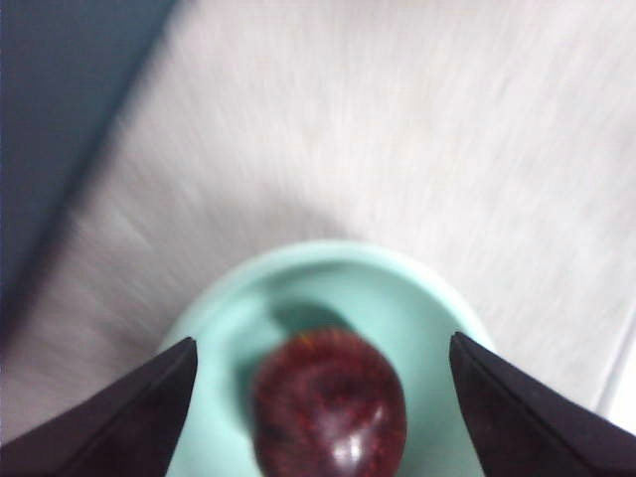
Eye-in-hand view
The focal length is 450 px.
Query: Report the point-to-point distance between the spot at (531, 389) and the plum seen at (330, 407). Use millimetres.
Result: Somewhere around 74 millimetres.
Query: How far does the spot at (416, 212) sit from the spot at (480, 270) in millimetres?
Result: That's roughly 41 millimetres.
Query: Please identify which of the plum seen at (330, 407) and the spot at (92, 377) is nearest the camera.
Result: The plum seen at (330, 407), by the look of it.
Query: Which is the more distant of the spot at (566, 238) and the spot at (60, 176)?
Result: The spot at (566, 238), by depth.
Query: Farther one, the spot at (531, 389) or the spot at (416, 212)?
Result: Probably the spot at (416, 212).
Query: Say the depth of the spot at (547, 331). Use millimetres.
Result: It's 216 millimetres away.
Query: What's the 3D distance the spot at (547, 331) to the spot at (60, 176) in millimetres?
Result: Close to 228 millimetres.
